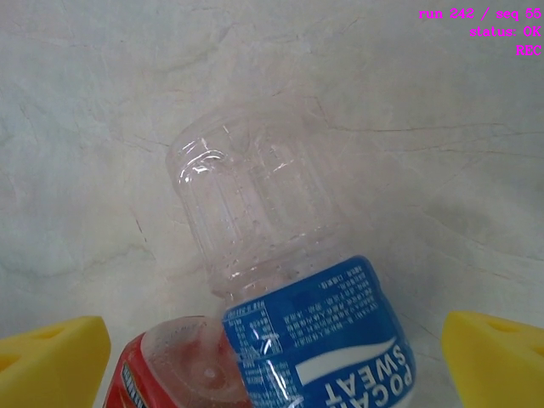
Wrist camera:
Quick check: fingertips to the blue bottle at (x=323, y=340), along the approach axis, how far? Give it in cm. 0.6
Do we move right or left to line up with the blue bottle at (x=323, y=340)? right
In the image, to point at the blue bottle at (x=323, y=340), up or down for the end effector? down
